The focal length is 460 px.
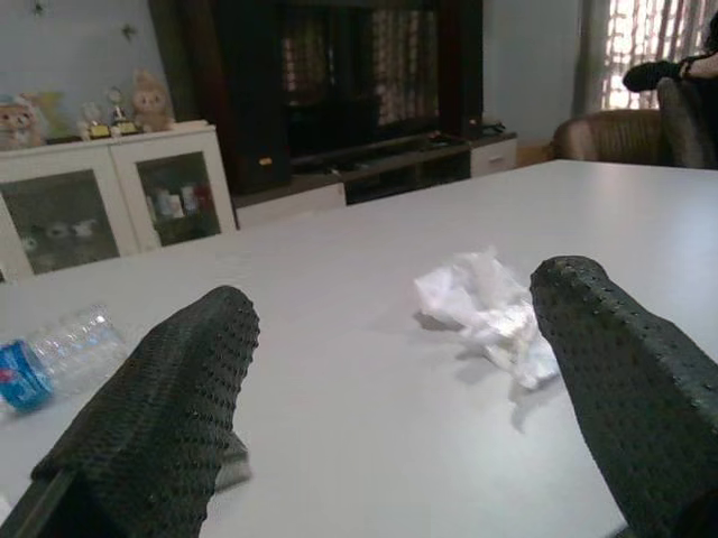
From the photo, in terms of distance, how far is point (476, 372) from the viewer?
32.3 centimetres

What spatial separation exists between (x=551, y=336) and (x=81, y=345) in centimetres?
36.9

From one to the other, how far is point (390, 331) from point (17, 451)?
28.0 cm

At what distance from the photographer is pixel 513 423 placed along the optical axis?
27.1 cm

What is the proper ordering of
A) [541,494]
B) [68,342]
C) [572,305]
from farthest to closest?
[68,342], [541,494], [572,305]

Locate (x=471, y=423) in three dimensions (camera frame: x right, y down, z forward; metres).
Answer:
(0.067, 0.094, 0.276)

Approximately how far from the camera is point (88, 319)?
0.36m

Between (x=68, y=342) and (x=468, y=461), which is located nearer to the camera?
(x=468, y=461)

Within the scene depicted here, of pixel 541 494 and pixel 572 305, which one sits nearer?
pixel 572 305

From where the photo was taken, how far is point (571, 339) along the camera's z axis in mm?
84

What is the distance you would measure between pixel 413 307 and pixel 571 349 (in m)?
0.35

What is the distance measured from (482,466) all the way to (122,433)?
8.91 inches

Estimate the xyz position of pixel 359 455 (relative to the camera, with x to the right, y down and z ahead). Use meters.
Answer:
(-0.002, 0.108, 0.261)

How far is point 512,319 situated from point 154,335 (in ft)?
0.94

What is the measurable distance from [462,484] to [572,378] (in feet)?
0.58

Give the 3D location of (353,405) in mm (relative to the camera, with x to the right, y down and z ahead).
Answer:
(-6, 91, 304)

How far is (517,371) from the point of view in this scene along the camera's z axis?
0.30 metres

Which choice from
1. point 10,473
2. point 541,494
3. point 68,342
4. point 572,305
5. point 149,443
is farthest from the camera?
point 68,342

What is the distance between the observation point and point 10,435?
0.32m

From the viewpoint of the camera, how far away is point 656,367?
6.2cm

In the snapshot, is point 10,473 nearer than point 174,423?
No

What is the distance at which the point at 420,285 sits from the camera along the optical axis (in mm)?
390

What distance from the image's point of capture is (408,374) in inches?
13.00
